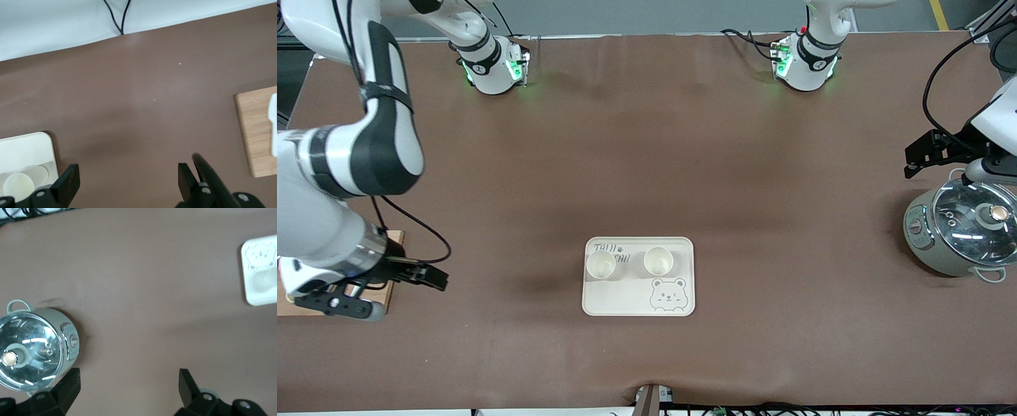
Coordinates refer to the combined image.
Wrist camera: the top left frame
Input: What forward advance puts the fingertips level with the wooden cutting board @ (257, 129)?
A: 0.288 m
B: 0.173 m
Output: A
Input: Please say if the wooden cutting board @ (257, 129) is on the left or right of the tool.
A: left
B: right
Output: B
